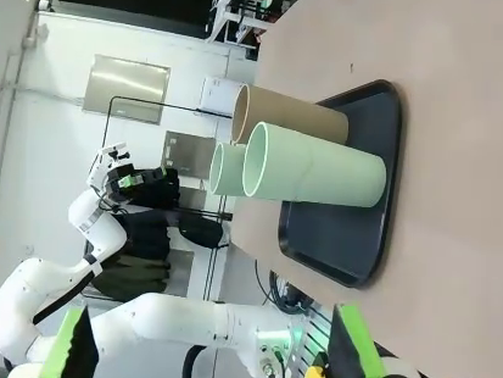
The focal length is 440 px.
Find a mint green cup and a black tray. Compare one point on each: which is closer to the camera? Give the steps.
Mint green cup: pixel (291, 166), depth ≈ 46.6 cm
Black tray: pixel (340, 240), depth ≈ 59.2 cm
Depths: 46.6 < 59.2
Closer: mint green cup
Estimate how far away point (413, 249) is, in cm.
42.6
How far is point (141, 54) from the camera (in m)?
4.38
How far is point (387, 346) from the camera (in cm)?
43.4
